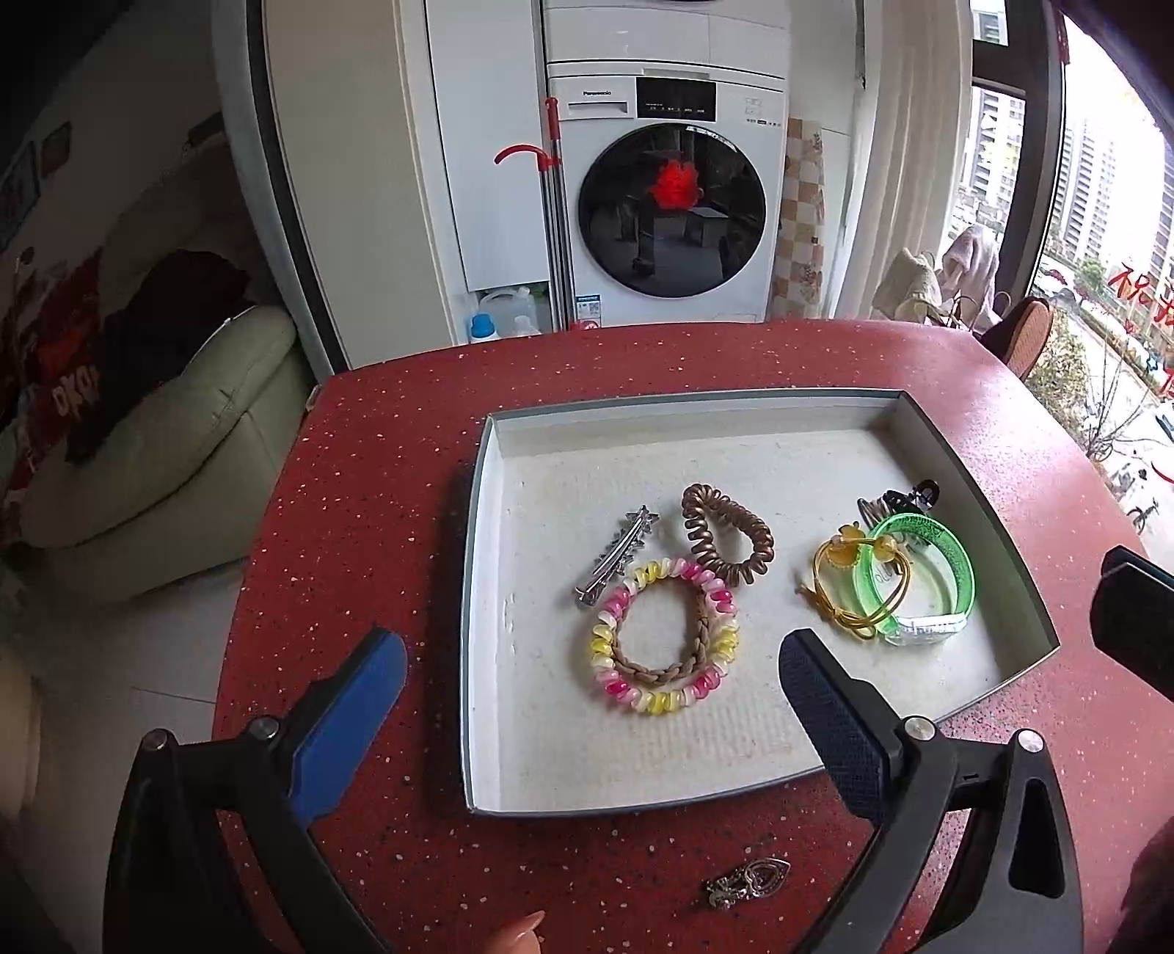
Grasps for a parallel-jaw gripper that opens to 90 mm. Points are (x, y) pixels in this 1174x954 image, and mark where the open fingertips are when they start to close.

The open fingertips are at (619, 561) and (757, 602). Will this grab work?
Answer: No

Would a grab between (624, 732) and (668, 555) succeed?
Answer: Yes

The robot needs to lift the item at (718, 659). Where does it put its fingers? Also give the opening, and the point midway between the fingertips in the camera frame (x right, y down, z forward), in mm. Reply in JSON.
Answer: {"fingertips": [[575, 621], [759, 656]], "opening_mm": 84, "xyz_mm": [33, 61, 191]}

